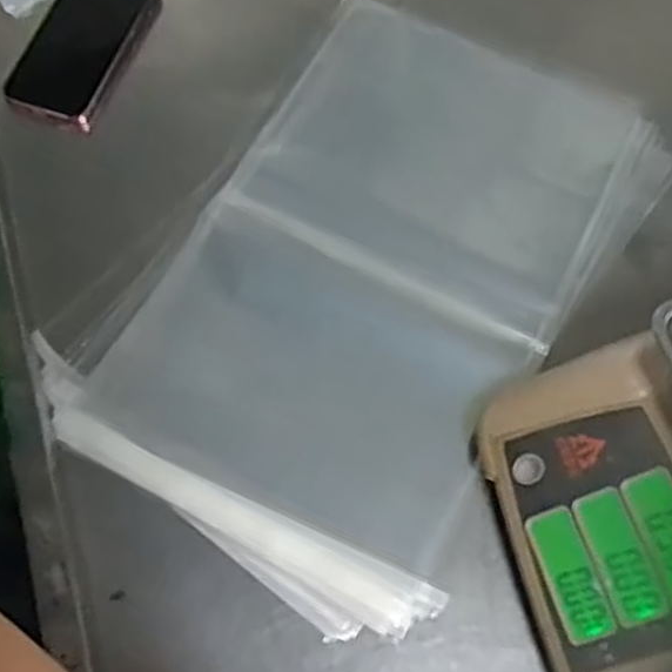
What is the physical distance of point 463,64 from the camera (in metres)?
0.72

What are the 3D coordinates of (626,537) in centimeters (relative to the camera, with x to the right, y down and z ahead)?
(16.4, 11.3, 49.1)

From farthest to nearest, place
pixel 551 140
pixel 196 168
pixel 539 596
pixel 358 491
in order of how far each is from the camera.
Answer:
1. pixel 551 140
2. pixel 196 168
3. pixel 358 491
4. pixel 539 596

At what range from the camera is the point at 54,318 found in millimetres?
593

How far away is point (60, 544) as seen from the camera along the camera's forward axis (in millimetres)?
507

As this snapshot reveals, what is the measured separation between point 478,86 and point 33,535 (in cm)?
48.3

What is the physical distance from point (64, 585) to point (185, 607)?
72mm

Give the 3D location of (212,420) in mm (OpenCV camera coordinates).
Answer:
(-81, 55, 575)

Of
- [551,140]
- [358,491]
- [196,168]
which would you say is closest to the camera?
[358,491]

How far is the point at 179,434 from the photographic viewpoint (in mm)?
570

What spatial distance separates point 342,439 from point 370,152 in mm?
241

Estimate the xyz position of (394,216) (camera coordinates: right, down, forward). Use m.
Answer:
(0.045, -0.092, 0.670)

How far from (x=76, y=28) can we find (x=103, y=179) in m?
0.14

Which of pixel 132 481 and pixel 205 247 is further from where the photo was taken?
pixel 205 247

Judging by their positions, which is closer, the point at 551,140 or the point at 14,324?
the point at 14,324

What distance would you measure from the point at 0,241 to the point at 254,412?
0.22m

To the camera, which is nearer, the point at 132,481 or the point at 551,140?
the point at 132,481

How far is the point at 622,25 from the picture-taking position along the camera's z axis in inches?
29.09

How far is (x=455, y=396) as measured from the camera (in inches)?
22.77

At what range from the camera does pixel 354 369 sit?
0.59 m

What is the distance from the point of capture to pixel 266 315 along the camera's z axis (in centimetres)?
60.2

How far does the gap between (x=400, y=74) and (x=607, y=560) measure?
413 millimetres

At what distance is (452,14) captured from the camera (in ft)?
2.39
